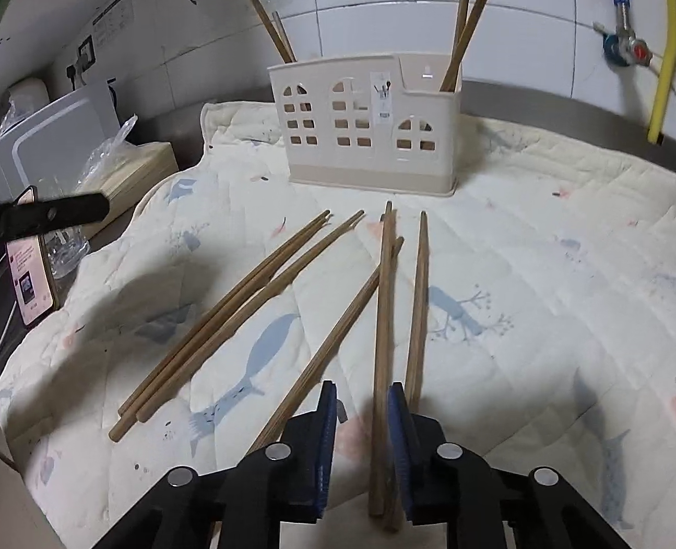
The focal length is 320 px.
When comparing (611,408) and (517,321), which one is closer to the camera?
(611,408)

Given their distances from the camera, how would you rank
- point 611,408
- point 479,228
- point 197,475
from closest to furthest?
1. point 197,475
2. point 611,408
3. point 479,228

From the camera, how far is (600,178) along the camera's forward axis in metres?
0.28

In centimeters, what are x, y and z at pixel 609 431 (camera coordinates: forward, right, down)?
(10.5, 14.0, 7.7)

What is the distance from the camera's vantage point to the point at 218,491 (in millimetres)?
62

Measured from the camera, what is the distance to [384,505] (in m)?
0.11

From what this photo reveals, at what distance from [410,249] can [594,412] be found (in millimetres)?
172

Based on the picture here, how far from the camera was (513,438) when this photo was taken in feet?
0.39

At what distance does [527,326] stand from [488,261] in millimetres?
67

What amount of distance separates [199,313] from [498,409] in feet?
0.67

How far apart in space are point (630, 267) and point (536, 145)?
0.18 m

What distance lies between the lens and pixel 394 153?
0.964 ft

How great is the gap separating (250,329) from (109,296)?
176 mm

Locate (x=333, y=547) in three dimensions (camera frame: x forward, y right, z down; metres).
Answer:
(0.095, -0.004, 0.109)

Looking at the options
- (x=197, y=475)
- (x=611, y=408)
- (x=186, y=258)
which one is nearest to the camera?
(x=197, y=475)

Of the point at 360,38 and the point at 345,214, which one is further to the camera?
the point at 360,38

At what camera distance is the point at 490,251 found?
230mm

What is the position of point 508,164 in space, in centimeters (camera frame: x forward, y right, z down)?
(33.1, 20.0, -13.8)

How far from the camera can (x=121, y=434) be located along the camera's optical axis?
143mm

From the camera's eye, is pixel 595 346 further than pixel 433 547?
Yes

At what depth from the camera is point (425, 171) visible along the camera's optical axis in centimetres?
29.5

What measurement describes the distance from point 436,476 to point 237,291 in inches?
7.50

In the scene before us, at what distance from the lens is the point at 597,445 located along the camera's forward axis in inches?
4.03
